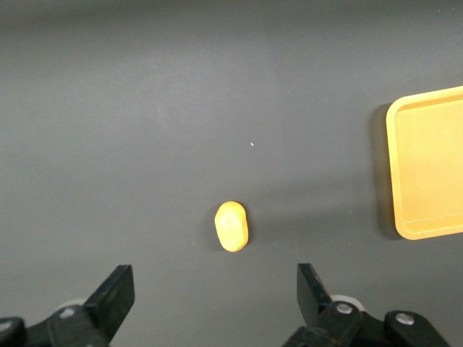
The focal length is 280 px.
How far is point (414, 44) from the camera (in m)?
0.49
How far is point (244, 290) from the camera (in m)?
0.57
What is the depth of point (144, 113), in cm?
51.6
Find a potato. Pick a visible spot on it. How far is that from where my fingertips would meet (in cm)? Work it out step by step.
Where the fingertips would meet: pixel (216, 282), depth ≈ 16.4 cm
Potato: pixel (231, 226), depth ≈ 49.1 cm
Forward = object depth − fingertip depth = 49.1 − 16.4 = 32.7 cm
Right of the fingertips ≈ 0.7 cm
Down from the fingertips ≈ 2.5 cm
Distance = √(forward² + right² + down²) = √(32.7² + 0.7² + 2.5²) = 32.8 cm
